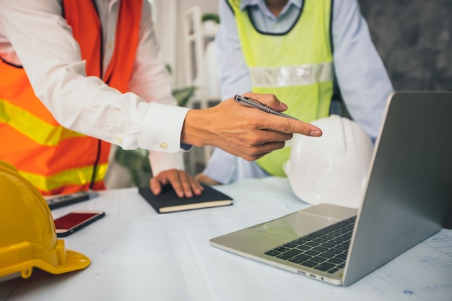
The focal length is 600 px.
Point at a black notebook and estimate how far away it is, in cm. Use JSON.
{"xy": [184, 203], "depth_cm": 125.9}
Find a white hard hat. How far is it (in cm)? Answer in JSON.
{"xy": [331, 163], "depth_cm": 130.1}
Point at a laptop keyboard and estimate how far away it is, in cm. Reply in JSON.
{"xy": [319, 247], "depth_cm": 96.8}
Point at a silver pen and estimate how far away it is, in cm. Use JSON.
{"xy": [258, 105], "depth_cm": 104.3}
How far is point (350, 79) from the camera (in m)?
1.626
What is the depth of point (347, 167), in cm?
129.1
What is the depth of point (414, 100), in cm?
84.4
